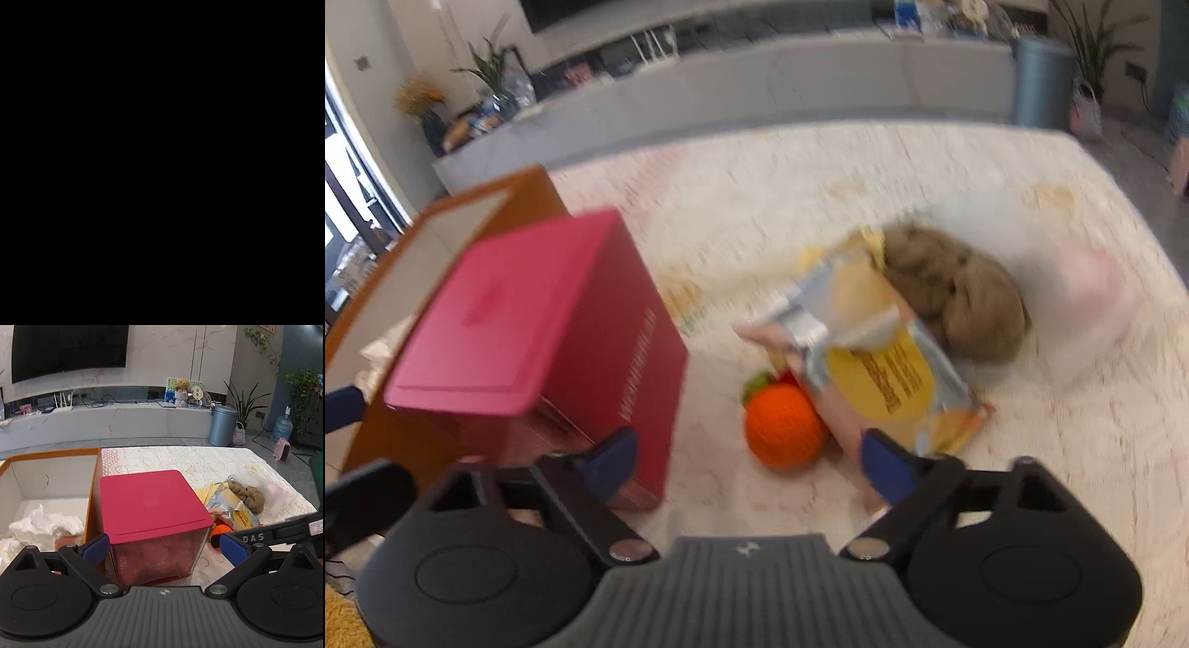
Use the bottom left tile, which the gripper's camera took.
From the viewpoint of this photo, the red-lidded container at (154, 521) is 0.2 m away.
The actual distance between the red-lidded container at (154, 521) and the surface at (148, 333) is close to 1.9 m.
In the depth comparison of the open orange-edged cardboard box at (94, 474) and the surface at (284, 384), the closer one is the open orange-edged cardboard box at (94, 474).
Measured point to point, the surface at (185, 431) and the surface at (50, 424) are 1.3 m apart.
